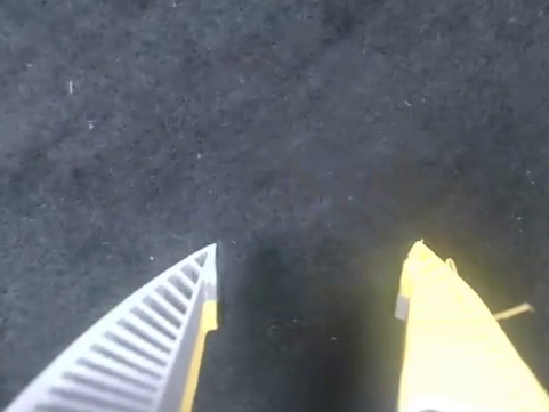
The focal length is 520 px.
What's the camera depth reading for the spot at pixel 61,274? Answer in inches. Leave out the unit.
5.5

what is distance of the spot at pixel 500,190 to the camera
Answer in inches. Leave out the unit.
6.0

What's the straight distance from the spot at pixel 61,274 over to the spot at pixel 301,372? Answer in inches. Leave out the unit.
2.8

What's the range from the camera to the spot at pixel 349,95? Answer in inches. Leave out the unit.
5.7

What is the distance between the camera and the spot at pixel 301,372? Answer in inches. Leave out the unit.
6.0

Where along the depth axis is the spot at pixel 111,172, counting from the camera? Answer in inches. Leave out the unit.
5.5

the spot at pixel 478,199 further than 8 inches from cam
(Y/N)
N

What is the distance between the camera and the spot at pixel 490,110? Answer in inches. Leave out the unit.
5.9

